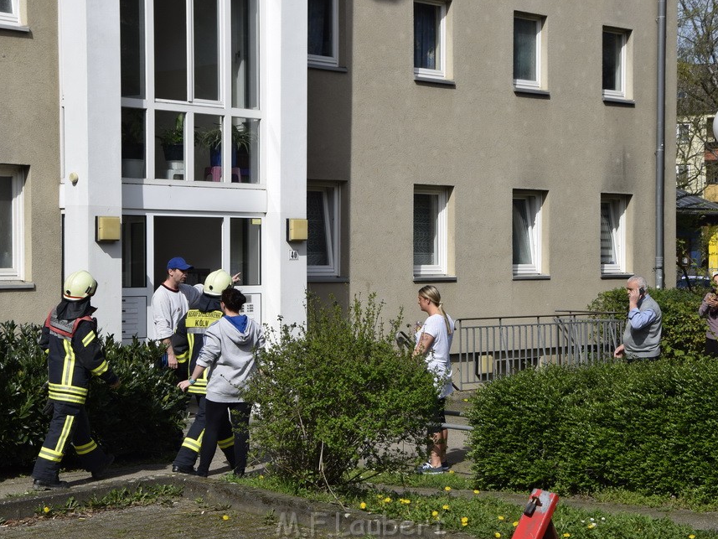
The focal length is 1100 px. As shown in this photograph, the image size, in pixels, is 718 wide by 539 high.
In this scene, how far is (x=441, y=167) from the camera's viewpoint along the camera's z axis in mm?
17192

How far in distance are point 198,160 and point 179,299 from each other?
281cm

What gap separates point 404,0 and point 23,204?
6797mm

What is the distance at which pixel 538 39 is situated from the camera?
18910mm

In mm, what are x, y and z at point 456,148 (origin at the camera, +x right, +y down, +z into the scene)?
(1543, -1916, 17377)

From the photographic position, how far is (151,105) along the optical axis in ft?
43.5

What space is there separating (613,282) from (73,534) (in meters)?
14.3

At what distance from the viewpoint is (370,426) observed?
748 centimetres

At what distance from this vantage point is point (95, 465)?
9.11m

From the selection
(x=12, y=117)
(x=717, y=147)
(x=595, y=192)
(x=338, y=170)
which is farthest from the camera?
(x=717, y=147)

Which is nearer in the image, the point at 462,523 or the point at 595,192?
the point at 462,523

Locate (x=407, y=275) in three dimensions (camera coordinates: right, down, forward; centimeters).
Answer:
(74, 9, 1664)

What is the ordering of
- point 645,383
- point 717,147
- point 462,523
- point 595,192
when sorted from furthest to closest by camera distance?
point 717,147
point 595,192
point 645,383
point 462,523

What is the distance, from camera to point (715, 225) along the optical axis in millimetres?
37165

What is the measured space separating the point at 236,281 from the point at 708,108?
33.2 metres

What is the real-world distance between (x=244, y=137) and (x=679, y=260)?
738 inches

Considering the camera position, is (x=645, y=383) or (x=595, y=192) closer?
(x=645, y=383)

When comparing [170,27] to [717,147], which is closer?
[170,27]

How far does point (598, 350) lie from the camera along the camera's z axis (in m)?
17.6

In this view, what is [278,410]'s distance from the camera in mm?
7745

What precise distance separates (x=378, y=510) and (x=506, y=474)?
6.39 ft

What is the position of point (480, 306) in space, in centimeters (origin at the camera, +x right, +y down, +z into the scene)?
(197, 60, 1775)

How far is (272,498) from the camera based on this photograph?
7.82m
